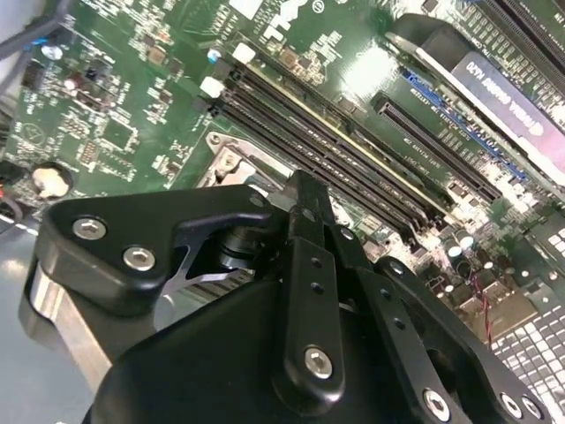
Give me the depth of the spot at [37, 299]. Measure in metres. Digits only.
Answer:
0.073
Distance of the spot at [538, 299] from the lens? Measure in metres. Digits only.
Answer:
0.212
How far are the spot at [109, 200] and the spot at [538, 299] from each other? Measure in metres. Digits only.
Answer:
0.244
